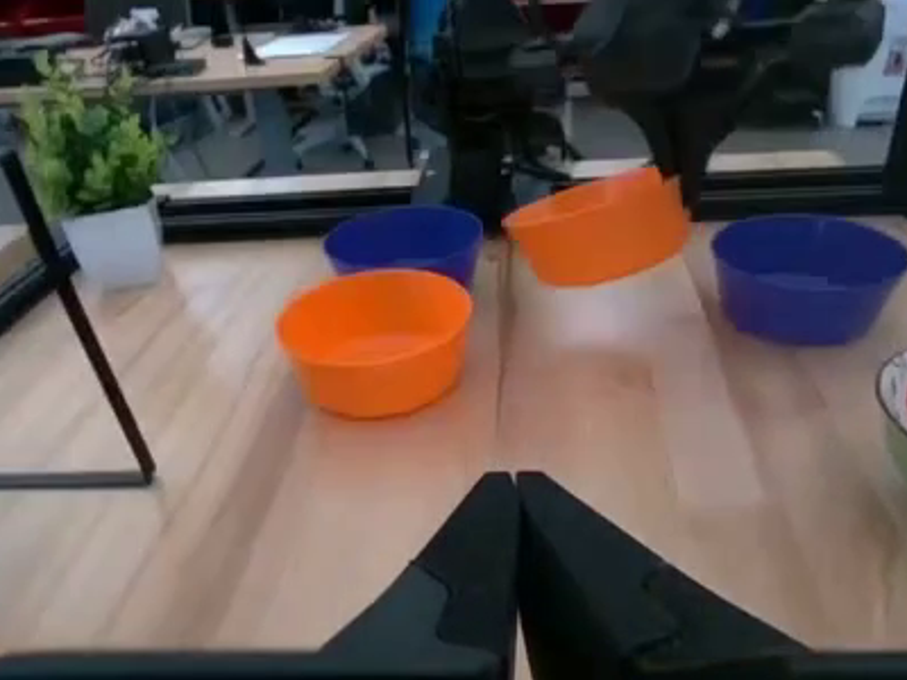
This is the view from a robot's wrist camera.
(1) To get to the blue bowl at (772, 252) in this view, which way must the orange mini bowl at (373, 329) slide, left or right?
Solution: right
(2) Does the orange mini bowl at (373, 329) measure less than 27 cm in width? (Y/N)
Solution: Y
